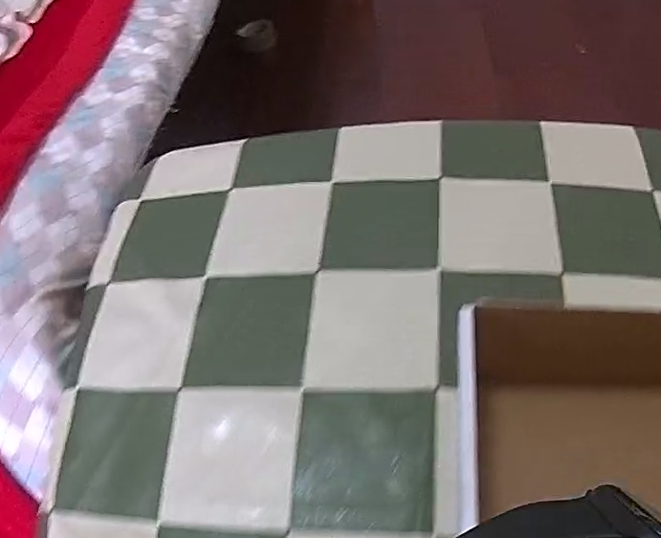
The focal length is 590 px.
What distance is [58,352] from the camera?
1.306 ft

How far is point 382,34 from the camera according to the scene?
1367mm

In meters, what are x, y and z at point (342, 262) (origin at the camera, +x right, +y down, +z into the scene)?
(0.008, -0.004, 0.376)

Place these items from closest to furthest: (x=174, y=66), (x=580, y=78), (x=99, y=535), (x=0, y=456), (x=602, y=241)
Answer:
1. (x=99, y=535)
2. (x=602, y=241)
3. (x=0, y=456)
4. (x=174, y=66)
5. (x=580, y=78)

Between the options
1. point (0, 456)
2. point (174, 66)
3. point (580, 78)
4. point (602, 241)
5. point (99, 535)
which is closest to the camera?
point (99, 535)

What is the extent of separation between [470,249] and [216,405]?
0.598ft

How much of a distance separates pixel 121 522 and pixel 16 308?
193 millimetres

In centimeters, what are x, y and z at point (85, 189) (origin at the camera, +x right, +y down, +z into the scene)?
(-21.7, -8.1, 49.1)

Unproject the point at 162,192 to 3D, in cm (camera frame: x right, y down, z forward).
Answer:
(-13.2, -6.4, 45.1)

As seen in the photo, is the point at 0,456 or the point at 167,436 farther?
the point at 0,456

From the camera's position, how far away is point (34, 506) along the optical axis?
429mm

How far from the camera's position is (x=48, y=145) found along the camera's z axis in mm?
497

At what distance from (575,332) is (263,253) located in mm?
208

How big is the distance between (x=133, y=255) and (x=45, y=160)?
0.535 feet

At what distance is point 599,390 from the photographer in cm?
29.4

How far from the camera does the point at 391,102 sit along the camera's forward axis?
1.191 metres

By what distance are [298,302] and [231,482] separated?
0.117 metres

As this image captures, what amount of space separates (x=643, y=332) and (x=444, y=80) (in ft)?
3.461

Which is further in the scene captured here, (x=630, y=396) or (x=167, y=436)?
(x=167, y=436)

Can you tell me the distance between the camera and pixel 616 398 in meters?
0.289

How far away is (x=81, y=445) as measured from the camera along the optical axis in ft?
1.085

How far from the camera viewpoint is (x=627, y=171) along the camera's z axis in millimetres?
390

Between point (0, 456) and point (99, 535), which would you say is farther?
point (0, 456)
